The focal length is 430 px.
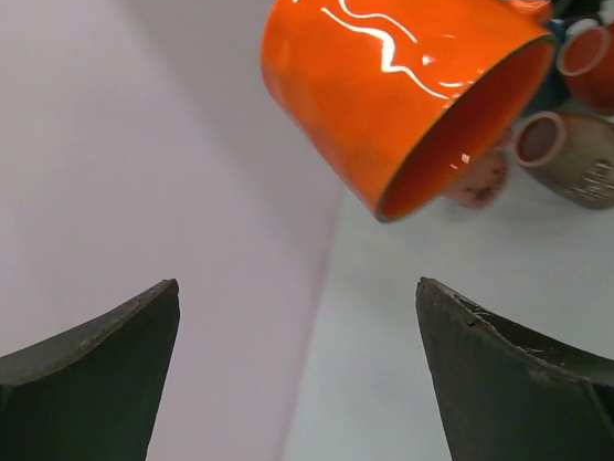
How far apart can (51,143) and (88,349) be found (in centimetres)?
56.3

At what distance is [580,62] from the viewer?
33.3 cm

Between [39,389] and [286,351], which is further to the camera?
[286,351]

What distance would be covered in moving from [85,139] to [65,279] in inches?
7.41

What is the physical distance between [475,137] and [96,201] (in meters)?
0.525

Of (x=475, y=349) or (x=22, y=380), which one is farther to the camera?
(x=475, y=349)

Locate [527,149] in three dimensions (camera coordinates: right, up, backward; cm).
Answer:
(16.4, 6.0, -32.1)

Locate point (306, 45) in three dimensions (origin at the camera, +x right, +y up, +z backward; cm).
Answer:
(0.0, 6.8, -16.0)

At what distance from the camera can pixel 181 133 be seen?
2.045ft

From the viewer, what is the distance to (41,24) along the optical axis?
539 millimetres

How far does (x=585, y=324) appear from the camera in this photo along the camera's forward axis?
336mm

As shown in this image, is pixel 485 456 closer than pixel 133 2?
Yes

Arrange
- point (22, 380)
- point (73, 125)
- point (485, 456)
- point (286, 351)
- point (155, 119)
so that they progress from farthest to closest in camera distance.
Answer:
point (286, 351), point (155, 119), point (73, 125), point (485, 456), point (22, 380)

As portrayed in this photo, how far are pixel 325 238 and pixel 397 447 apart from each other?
0.349 meters

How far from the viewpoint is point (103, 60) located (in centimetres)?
57.2

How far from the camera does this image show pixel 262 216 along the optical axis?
686 mm

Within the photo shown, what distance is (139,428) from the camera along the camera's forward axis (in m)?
0.113

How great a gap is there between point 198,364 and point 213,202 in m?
0.250

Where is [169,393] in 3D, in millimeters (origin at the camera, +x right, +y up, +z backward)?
(-209, -246, -645)

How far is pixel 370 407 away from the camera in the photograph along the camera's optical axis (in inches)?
21.66

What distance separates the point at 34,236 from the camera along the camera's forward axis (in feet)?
1.812

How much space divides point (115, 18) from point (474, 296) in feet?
1.868

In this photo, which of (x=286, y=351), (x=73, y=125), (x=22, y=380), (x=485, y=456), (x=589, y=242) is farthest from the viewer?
(x=286, y=351)
